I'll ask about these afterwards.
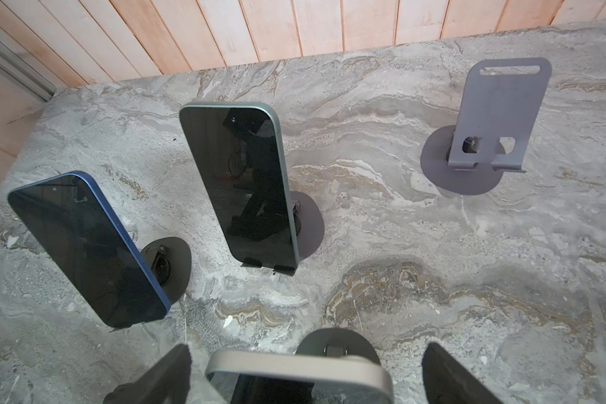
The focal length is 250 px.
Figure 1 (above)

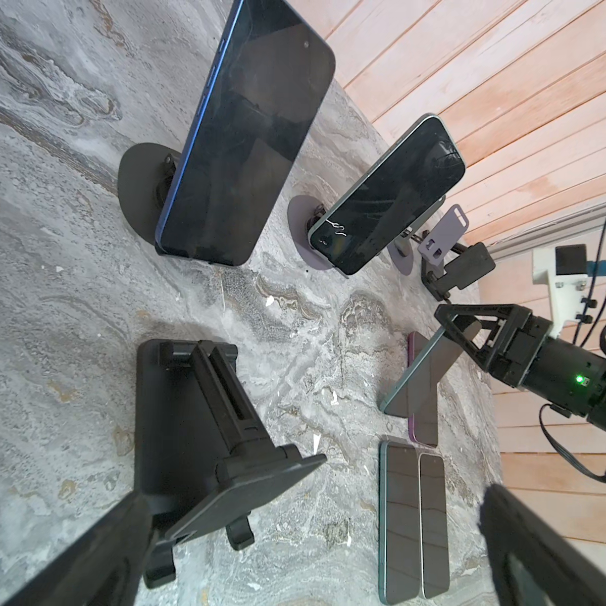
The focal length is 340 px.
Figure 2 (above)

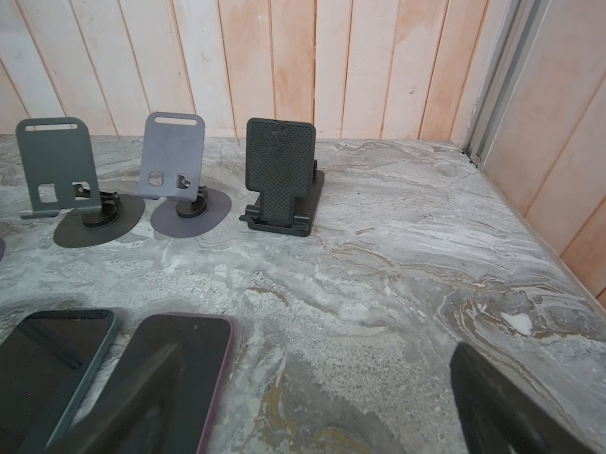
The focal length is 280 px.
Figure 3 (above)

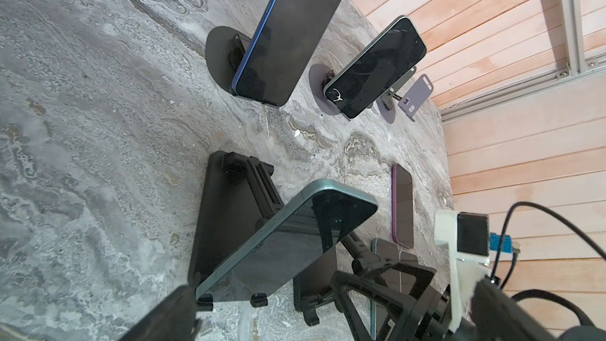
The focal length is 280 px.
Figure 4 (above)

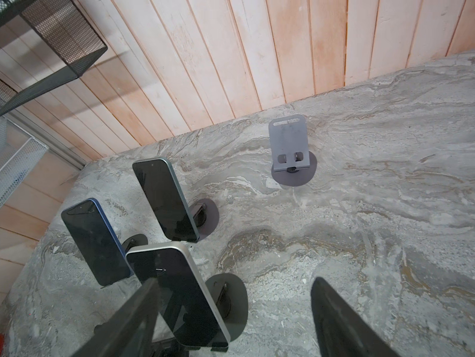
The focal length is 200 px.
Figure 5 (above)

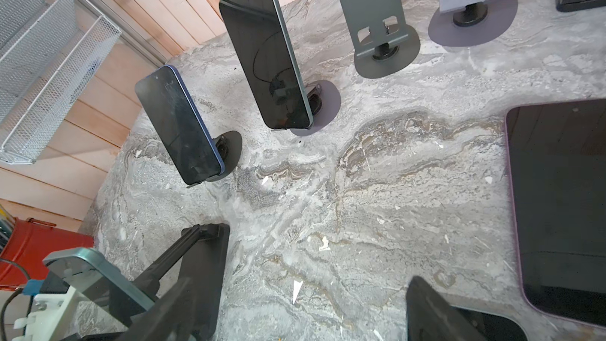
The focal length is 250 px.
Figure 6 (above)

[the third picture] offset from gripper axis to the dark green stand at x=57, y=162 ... left 24 cm, then up 0 cm
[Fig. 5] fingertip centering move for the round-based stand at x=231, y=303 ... left 1 cm, then down 20 cm
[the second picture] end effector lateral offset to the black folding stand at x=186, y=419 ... left 9 cm
